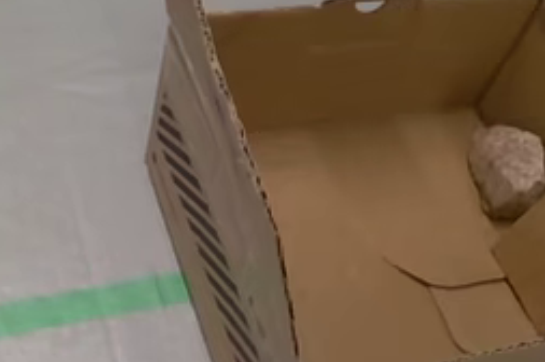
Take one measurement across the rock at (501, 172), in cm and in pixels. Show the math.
Physical size ≈ 4.0 cm
Edge pixels: (475, 176), (543, 167)
Size in pixels = √((543 − 475)² + (176 − 167)²) = 69 px
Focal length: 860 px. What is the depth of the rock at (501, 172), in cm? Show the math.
Depth = focal length × physical size ÷ size in pixels = 860 × 4.0 ÷ 69 = 49.9 cm
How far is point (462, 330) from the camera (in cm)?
46.8
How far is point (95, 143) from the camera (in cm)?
50.6
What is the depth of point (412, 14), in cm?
46.8
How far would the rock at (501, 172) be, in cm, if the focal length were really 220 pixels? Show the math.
Depth = focal length × physical size ÷ size in pixels = 220 × 4.0 ÷ 69 = 12.8 cm
